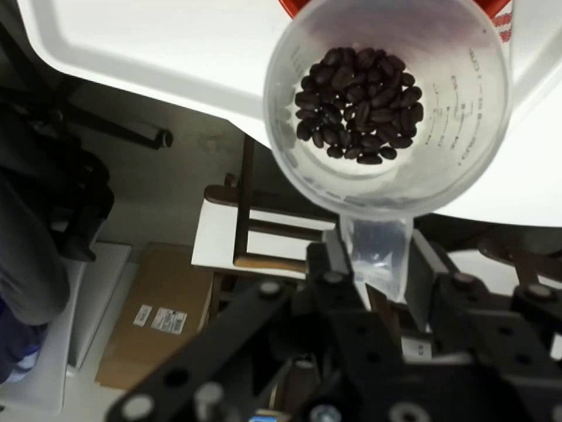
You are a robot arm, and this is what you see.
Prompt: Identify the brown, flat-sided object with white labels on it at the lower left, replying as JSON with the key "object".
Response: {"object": "cardboard box"}

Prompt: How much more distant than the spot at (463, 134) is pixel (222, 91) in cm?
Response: approximately 28.4cm

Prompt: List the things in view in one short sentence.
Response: In view are a clear cup of dark beans, a black gripper, a white surface, part of a red object, wooden furniture, a cardboard box and part of a seated person.

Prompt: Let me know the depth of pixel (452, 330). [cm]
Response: approximately 11.1cm

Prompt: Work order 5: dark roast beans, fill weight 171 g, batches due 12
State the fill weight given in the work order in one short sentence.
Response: The fill weight is 171 g.

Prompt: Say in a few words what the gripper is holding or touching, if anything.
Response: the handle of a clear measuring cup

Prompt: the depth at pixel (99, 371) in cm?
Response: approximately 181.2cm

